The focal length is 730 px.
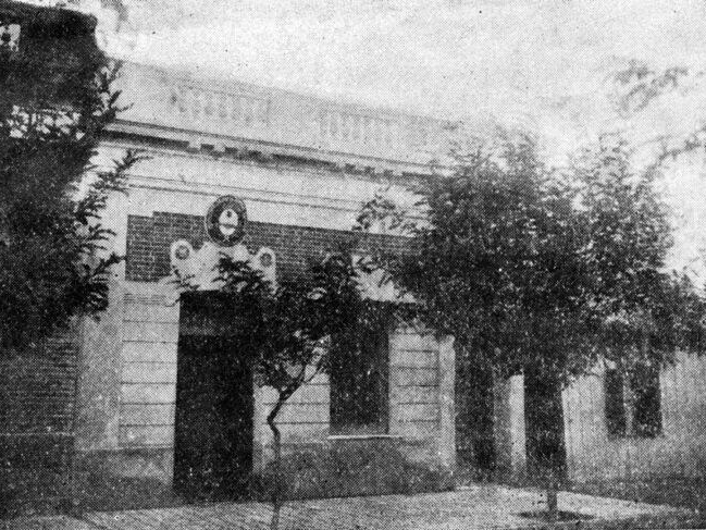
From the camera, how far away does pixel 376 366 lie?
12.2 m

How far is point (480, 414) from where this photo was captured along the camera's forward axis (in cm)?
1511

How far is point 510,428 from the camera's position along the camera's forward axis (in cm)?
1459

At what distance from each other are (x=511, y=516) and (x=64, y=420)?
6.05m

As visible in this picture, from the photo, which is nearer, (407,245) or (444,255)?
(444,255)

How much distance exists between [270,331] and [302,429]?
3.77 metres

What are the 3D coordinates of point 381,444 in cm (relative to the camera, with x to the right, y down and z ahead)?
(46, 291, 1181)

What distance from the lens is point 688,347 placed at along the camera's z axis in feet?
52.9

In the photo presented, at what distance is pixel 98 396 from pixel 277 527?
3.26 m

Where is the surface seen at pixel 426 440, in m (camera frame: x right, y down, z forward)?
(1.25, 2.95, 12.28)

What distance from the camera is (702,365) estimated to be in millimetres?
17350

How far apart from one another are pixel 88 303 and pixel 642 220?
21.0 ft

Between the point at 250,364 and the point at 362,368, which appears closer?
the point at 250,364

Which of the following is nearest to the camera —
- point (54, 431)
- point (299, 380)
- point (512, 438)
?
point (299, 380)

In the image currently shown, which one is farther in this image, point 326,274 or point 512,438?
point 512,438

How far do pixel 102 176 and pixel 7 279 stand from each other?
1346 mm

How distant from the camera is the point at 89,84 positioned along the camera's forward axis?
20.9 ft

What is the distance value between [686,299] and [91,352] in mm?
10980

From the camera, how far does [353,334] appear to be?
37.9 ft

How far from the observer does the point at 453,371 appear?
42.0ft

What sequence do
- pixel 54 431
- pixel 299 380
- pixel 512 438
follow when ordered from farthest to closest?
1. pixel 512 438
2. pixel 54 431
3. pixel 299 380

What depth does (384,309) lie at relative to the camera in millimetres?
12141

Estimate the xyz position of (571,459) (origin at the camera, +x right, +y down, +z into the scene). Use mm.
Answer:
(4413, 3930, 14699)
